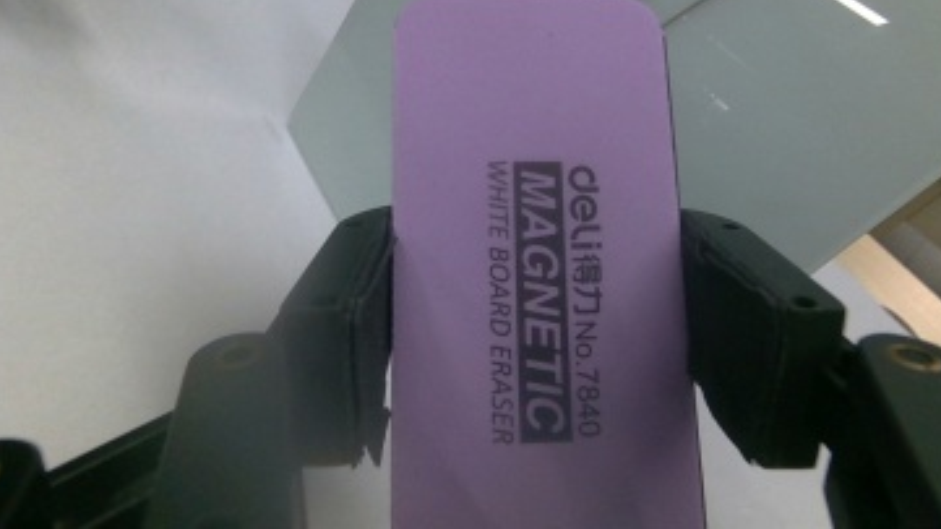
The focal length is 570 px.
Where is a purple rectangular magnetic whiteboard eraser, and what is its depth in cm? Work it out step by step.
Position in the image: (543, 405)
Edges: (394, 261), (679, 261)
Apparent span = 679 - 394 = 285 px
Real span ≈ 4.1 cm
Distance from the camera = focal length × real span / apparent span = 570 × 4.1 / 285 = 8.2 cm
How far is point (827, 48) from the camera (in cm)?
14.4
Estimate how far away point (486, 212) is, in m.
0.08
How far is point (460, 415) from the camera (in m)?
0.08
